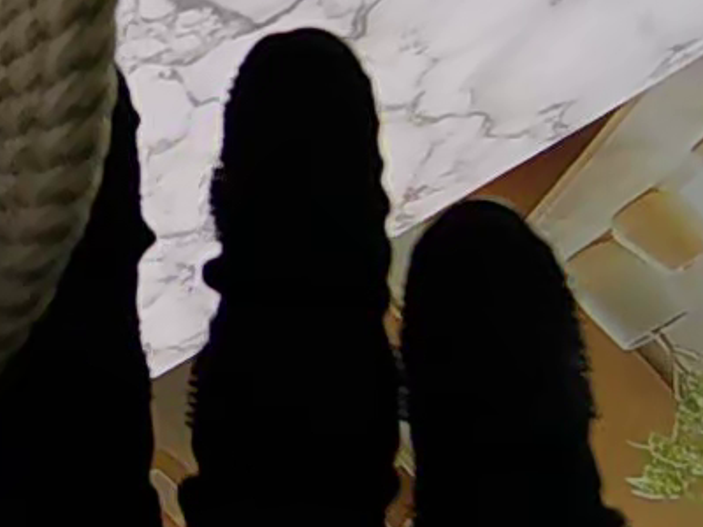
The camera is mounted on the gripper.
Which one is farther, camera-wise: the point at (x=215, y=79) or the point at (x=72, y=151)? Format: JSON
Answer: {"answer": "point at (x=215, y=79)"}
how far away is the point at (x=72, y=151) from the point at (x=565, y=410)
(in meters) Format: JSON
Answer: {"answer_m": 0.065}
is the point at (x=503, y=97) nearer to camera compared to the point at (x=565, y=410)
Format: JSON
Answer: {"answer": false}
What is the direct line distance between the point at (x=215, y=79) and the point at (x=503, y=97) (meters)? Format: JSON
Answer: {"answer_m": 0.169}
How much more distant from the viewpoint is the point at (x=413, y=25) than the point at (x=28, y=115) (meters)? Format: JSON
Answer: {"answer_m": 0.184}
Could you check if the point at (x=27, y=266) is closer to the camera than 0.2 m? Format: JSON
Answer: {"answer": true}
